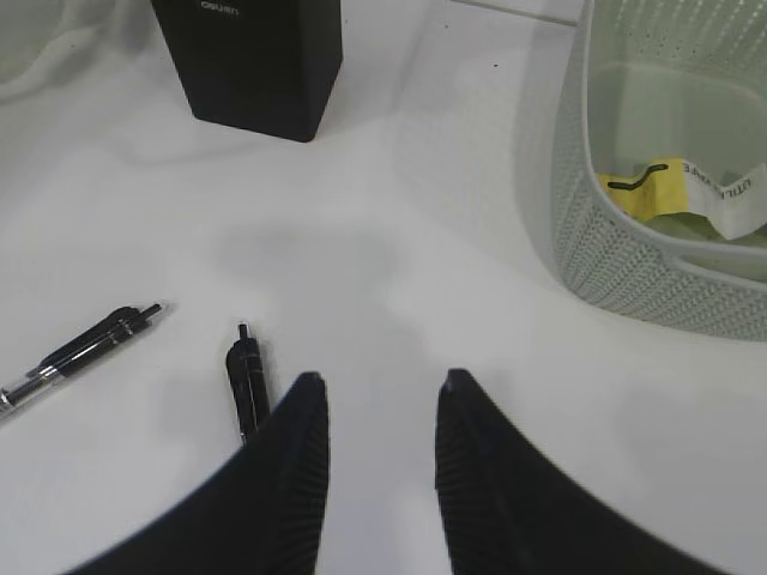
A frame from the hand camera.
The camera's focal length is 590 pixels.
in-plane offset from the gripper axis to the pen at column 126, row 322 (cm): left by 11.8, then down by 6.8
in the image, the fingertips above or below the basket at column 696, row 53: below
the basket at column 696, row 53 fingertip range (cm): 34.3
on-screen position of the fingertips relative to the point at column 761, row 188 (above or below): below
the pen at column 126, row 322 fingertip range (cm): 20.2
